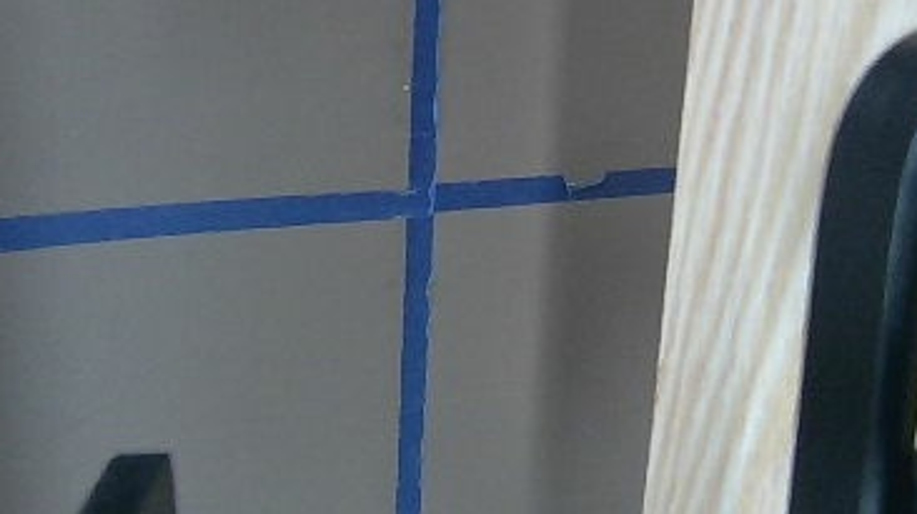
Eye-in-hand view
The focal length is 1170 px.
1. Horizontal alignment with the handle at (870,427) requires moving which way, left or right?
Right for the handle at (870,427).
